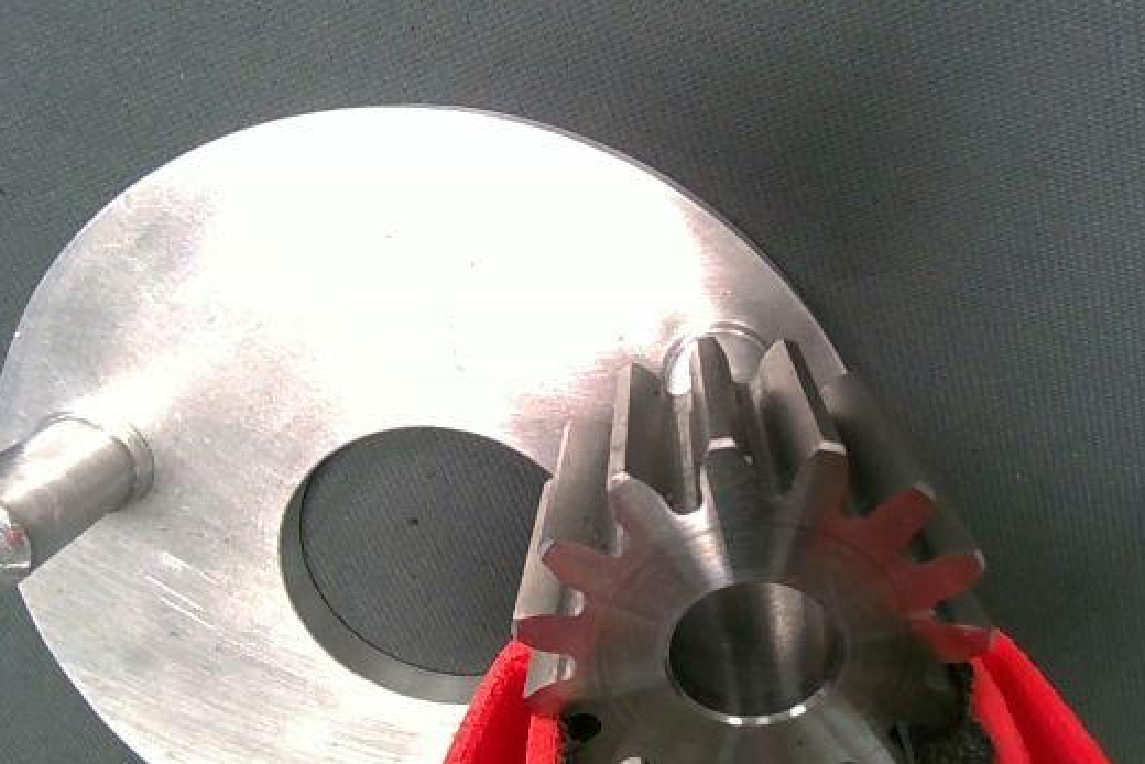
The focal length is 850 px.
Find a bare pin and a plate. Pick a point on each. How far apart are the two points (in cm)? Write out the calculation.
Bare pin: pixel (51, 492), depth ≈ 10.8 cm
Plate: pixel (357, 282), depth ≈ 11.6 cm
Difference across the image ≈ 4.7 cm
Depth difference = 11.6 - 10.8 = 0.8 cm
Total distance = √(difference across the image² + depth difference²) = √(4.7² + 0.8²) = 4.8 cm
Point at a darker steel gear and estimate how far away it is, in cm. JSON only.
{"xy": [754, 547], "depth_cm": 7.0}
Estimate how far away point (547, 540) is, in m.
0.071
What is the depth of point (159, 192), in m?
0.112
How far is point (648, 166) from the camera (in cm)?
11.5
